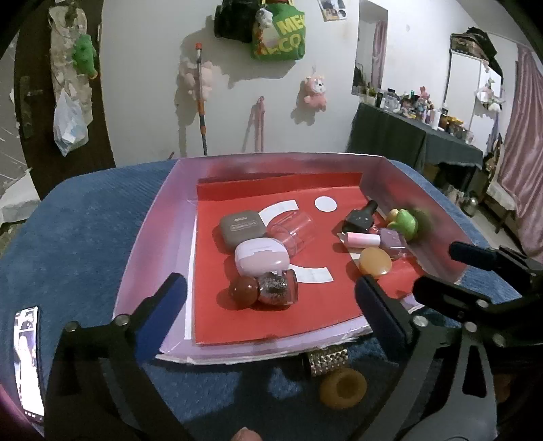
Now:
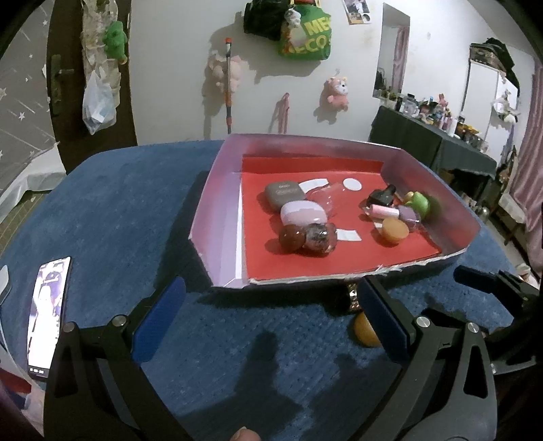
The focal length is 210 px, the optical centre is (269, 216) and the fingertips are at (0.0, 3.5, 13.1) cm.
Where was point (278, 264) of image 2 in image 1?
[231, 323]
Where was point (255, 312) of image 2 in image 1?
[207, 376]
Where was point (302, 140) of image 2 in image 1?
[267, 158]
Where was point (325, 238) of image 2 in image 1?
[283, 291]
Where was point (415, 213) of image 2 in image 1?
[400, 236]
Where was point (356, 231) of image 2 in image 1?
[328, 269]
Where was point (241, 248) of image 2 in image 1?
[191, 301]
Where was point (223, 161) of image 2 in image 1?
[171, 194]
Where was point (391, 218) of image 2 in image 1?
[371, 248]
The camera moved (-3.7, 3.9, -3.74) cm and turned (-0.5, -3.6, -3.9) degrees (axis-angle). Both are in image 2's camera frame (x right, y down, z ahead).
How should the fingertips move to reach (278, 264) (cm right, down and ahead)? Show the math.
In image 1: (231, 323)
Lens distortion: too large to triangulate
Depth ≈ 19.9 cm
Right of the camera = (x - centre x) · depth / focal length = (278 - 269) · 19.9 / 210 = 0.9 cm
Down from the camera = (y - centre y) · depth / focal length = (264 - 216) · 19.9 / 210 = 4.5 cm
From the fingertips = (right, down, depth) - fingertips = (0.9, 4.5, 19.9) - (0.0, 3.5, 13.1) = (0.9, 1.0, 6.8) cm
Between the fingers? no
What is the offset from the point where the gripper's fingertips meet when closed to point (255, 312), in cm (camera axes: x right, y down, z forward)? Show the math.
In image 1: (207, 376)
Lens distortion: too large to triangulate
Depth ≈ 16.3 cm
Right of the camera ≈ -1.2 cm
Down from the camera ≈ 8.0 cm
From the fingertips = (right, down, depth) - fingertips = (-1.2, 8.0, 16.3) - (0.0, 3.5, 13.1) = (-1.2, 4.5, 3.2) cm
Between the fingers? no
